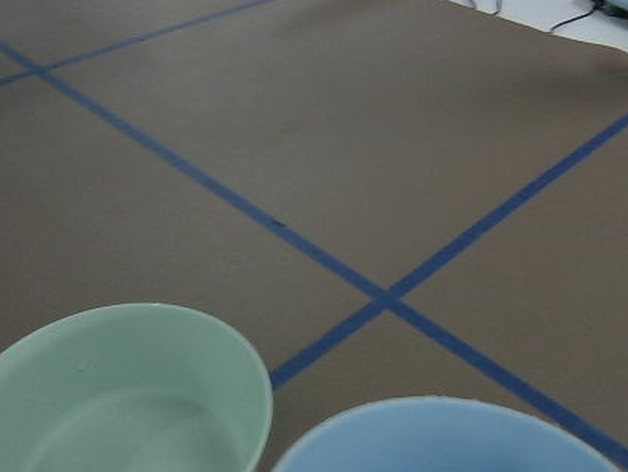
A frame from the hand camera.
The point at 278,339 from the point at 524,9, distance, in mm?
683 mm
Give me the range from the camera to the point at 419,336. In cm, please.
36.5 cm
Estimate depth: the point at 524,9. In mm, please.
880 mm
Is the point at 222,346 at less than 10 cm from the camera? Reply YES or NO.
NO
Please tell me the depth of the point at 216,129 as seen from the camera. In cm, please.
53.5 cm
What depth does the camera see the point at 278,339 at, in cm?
36.6 cm
